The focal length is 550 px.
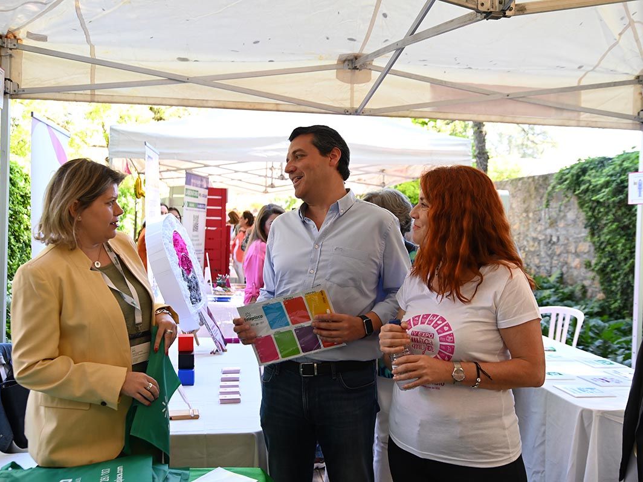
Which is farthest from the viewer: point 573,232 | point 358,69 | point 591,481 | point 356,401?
point 573,232

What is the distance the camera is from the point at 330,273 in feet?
6.87

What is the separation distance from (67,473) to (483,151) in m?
13.2

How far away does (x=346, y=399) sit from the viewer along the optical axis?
6.52 feet

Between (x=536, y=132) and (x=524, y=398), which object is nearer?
(x=524, y=398)

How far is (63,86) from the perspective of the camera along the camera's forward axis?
360cm

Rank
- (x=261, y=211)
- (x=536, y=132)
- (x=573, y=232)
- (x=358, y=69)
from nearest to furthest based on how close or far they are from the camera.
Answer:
(x=358, y=69)
(x=261, y=211)
(x=573, y=232)
(x=536, y=132)

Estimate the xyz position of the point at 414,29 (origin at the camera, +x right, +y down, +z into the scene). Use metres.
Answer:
(0.52, -1.19, 3.10)

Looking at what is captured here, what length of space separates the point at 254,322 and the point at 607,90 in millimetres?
3576

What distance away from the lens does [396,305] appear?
2133 mm

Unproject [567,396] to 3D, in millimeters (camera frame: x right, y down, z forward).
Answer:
(1215, 770, 2724)

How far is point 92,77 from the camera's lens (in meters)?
3.66

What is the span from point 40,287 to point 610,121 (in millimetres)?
4350

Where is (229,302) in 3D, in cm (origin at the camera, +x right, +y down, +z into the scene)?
(-91, 60, 547)

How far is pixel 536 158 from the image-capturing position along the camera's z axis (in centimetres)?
2414

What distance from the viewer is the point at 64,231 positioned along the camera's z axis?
172cm

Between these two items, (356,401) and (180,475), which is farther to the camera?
(356,401)

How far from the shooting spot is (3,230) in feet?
10.2

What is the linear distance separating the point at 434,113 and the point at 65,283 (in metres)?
3.22

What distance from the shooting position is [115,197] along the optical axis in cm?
186

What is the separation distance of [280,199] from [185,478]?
30726 millimetres

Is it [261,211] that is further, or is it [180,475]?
[261,211]

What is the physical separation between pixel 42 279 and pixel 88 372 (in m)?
0.30
